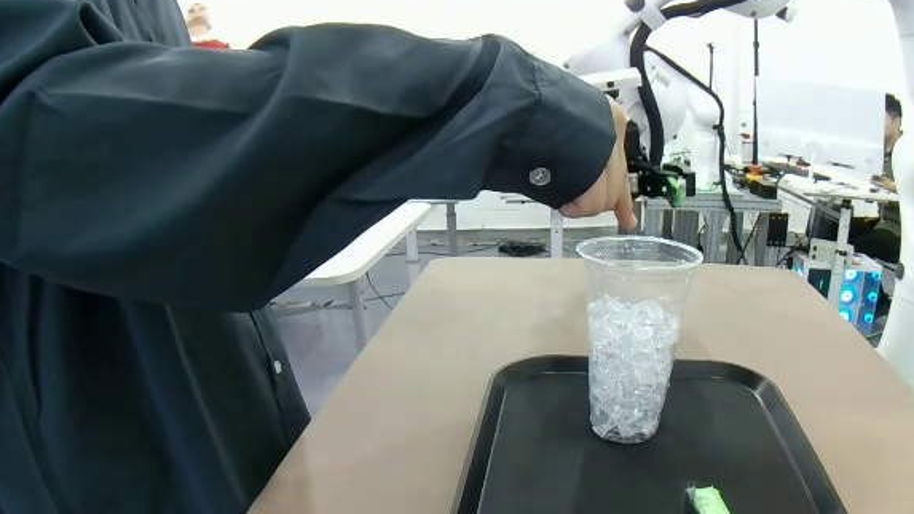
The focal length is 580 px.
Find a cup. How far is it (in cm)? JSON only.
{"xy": [635, 342], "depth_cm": 40.1}
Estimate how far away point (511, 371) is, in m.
0.54
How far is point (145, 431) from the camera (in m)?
0.36
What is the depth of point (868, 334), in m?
2.52
